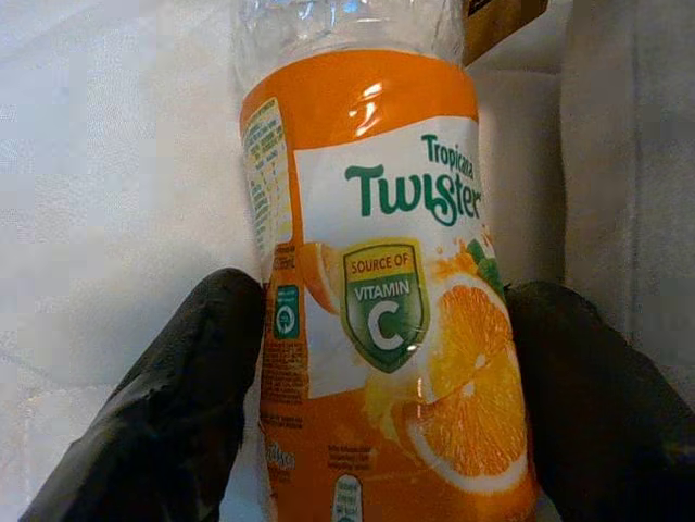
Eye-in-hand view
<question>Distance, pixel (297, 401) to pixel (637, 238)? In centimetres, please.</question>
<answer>7.0</answer>
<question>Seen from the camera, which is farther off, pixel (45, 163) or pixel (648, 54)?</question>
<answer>pixel (45, 163)</answer>
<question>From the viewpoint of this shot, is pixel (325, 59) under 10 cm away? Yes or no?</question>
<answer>Yes</answer>
